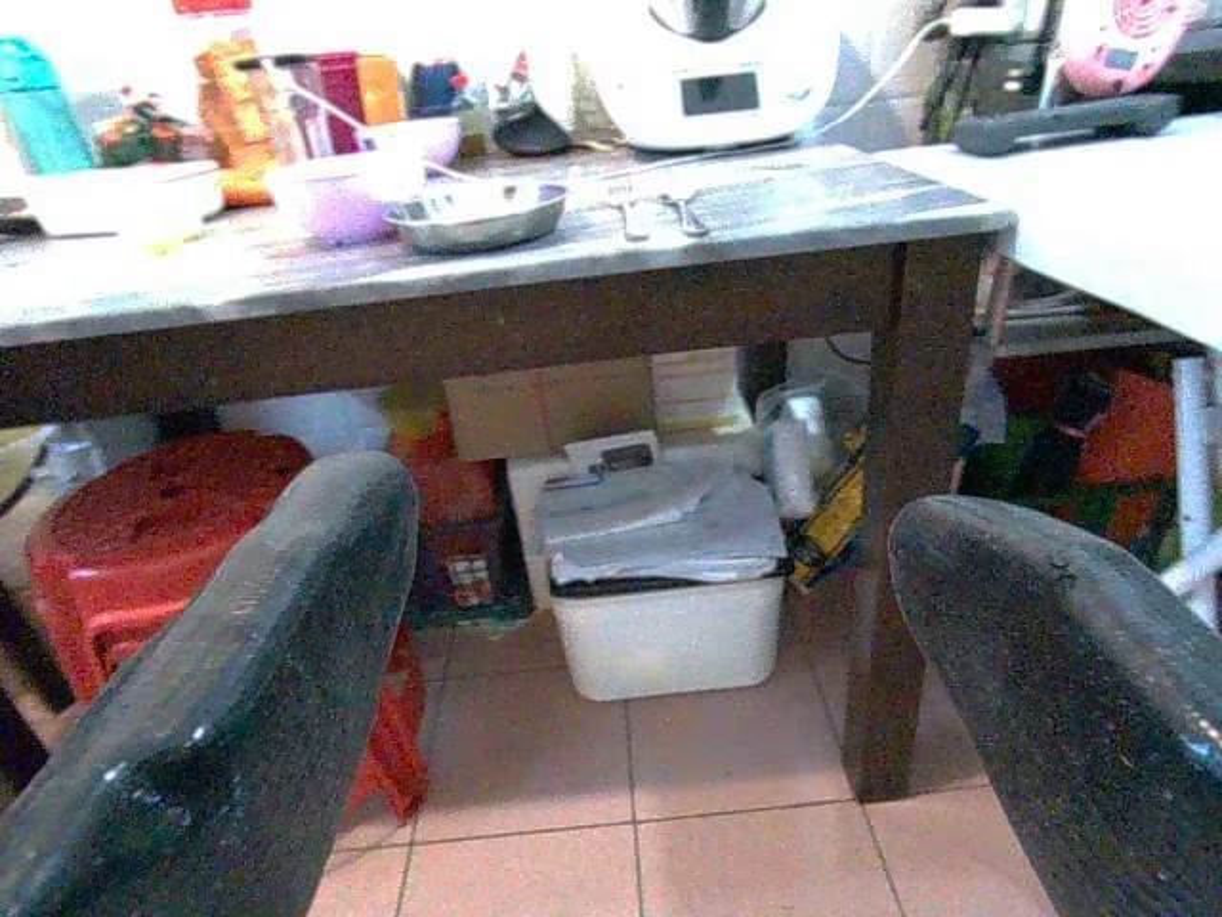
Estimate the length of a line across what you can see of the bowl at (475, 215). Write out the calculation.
Actual span ~ 13.1 cm
Opposite edges: (394, 224), (562, 207)
Apparent span = sqrt((562 - 394)**2 + (224 - 207)**2) = 169 px
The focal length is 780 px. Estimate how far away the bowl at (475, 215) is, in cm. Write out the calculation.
Depth = focal length * actual span / apparent span = 780 * 13.1 / 169 = 60.5 cm
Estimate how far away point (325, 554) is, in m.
0.074
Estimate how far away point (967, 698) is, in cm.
8.8
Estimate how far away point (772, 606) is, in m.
1.082
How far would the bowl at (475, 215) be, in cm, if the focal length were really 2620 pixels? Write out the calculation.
Depth = focal length * actual span / apparent span = 2620 * 13.1 / 169 = 203.1 cm
